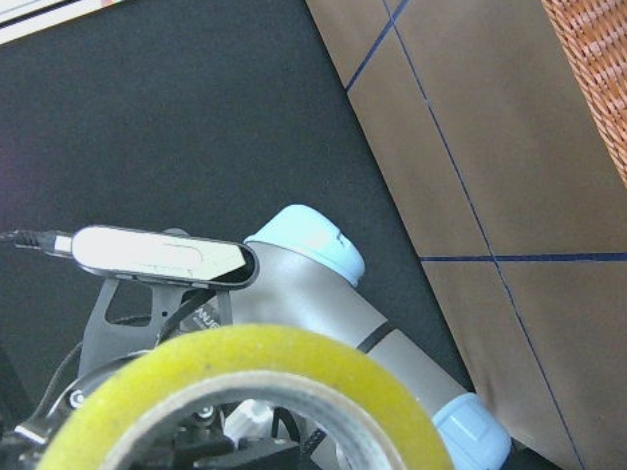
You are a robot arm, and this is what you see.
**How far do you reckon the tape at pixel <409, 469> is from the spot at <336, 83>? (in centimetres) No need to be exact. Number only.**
120

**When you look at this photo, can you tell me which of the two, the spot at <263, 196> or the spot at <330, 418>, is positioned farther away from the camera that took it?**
spot at <263, 196>

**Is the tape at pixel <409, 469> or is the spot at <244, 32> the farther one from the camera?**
spot at <244, 32>

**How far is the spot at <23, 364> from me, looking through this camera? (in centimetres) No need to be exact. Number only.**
127

